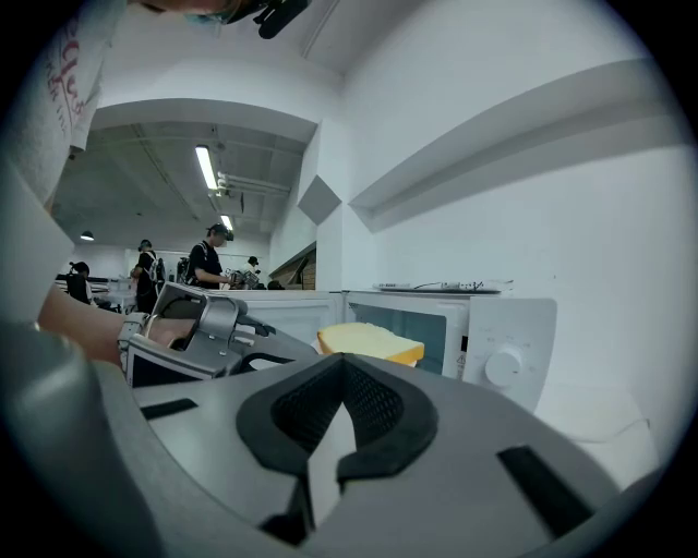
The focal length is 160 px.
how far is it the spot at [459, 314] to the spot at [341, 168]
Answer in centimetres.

Straight line: 98.5 cm.

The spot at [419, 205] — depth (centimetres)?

It's roughly 65.7 cm from the lens.

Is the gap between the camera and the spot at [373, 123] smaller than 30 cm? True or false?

False.

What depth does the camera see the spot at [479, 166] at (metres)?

It's 0.419 m away.

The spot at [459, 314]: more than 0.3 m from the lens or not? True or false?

False.

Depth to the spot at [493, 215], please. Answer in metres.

Somewhere near 0.404 m.

